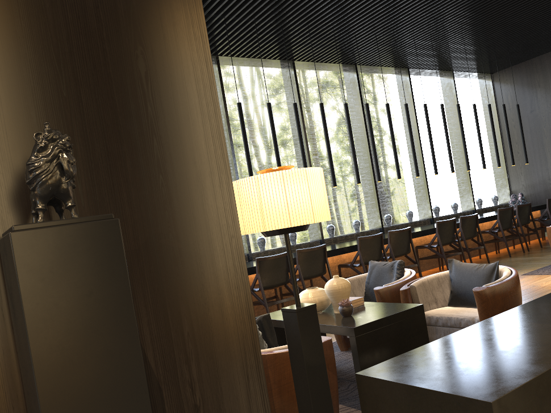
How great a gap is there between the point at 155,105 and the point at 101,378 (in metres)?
0.86

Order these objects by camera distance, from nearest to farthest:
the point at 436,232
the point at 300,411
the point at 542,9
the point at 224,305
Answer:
the point at 224,305 < the point at 300,411 < the point at 436,232 < the point at 542,9

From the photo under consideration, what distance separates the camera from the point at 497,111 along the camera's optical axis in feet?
40.1

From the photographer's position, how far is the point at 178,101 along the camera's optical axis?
167cm

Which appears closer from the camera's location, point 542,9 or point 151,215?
point 151,215

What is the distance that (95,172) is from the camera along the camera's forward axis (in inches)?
58.8

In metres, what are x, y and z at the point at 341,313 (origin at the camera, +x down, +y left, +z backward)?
(0.64, -0.40, -2.98)

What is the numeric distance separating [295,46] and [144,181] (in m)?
7.08

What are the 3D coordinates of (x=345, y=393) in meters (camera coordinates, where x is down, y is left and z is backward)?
(1.19, -0.44, -3.14)

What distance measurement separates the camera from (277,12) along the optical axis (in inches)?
273

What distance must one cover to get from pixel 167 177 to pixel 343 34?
277 inches

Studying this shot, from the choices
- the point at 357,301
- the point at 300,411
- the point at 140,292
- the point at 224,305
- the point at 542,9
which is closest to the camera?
the point at 140,292

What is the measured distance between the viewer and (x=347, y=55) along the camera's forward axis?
29.8ft

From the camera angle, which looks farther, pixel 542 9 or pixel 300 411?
pixel 542 9

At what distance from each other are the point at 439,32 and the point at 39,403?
353 inches

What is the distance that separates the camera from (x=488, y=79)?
12279 millimetres

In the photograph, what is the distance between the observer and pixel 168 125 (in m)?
1.64

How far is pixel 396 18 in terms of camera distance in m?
7.73

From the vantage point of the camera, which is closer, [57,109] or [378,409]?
[57,109]

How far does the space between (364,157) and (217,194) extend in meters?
8.21

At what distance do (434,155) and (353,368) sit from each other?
604 centimetres

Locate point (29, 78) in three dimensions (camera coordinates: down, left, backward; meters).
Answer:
(-0.36, 0.68, -1.43)

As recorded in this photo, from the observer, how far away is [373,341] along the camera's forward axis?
2.73m
